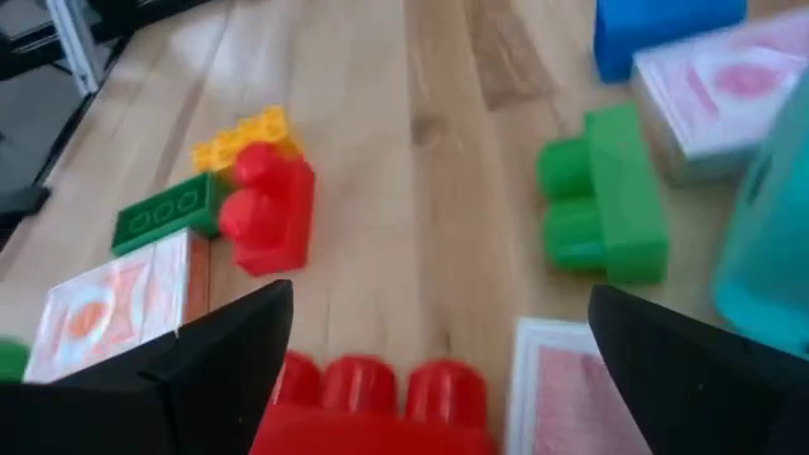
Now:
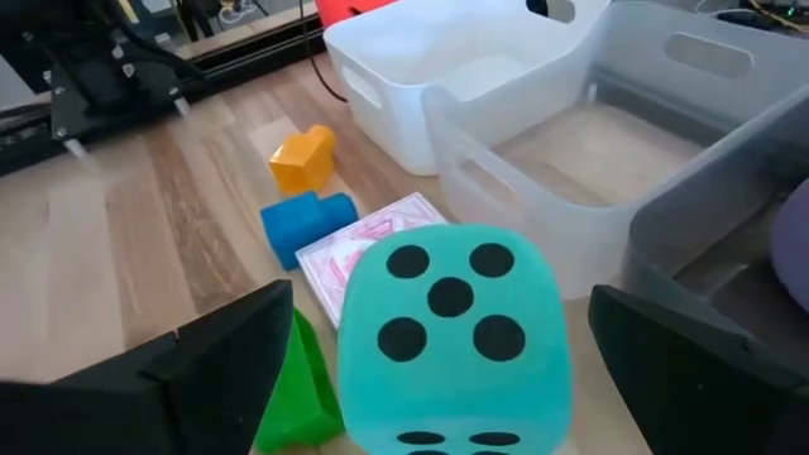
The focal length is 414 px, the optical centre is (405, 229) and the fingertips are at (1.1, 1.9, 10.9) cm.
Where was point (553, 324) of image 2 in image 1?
out of view
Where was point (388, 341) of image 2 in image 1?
out of view
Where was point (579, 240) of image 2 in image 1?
out of view
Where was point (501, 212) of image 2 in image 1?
out of view
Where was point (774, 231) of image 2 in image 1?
out of view
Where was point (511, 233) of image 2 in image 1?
out of view
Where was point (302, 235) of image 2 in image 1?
[646, 36]
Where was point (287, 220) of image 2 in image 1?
[631, 9]
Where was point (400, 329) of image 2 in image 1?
out of view
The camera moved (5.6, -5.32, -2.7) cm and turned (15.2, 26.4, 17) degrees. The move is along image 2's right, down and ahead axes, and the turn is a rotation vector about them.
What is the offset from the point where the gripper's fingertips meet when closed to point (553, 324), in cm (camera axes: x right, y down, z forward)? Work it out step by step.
Same point in image 1: out of view, so can't triangulate
Depth by eye ≈ 13.7 cm
Right of the camera = (x - centre x) · depth / focal length = (553 - 405) · 13.7 / 414 = 4.9 cm
Down from the camera = (y - centre y) · depth / focal length = (324 - 229) · 13.7 / 414 = 3.1 cm
Offset = (right, down, depth) - fingertips = (4.9, 3.1, 13.7) - (1.1, 1.9, 10.9) = (3.8, 1.2, 2.8) cm
If I closed now, would that point be between the fingertips? no
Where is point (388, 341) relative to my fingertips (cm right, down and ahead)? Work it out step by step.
Same point in image 1: out of view, so can't triangulate
Depth by eye ≈ 13.8 cm
Right of the camera = (x - centre x) · depth / focal length = (388 - 405) · 13.8 / 414 = -0.6 cm
Down from the camera = (y - centre y) · depth / focal length = (341 - 229) · 13.8 / 414 = 3.7 cm
Offset = (right, down, depth) - fingertips = (-0.6, 3.7, 13.8) - (1.1, 1.9, 10.9) = (-1.7, 1.8, 2.9) cm
If I closed now, would that point be between the fingertips? no
